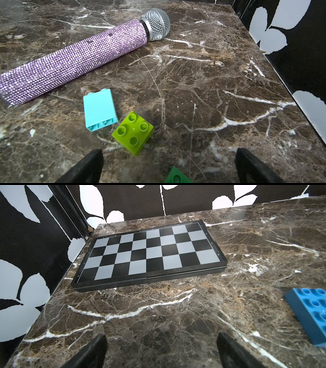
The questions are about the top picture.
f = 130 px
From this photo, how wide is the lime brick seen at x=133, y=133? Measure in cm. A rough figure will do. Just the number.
3
